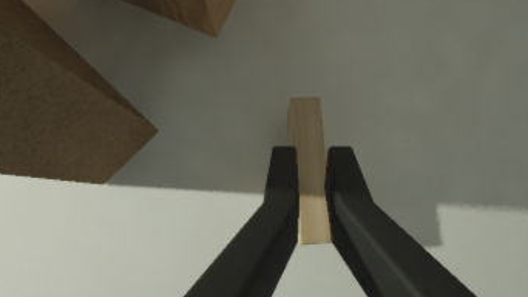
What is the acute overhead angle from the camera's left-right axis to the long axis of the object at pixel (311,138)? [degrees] 87
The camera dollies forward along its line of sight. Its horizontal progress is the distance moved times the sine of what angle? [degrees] 9
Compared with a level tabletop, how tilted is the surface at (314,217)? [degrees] 0
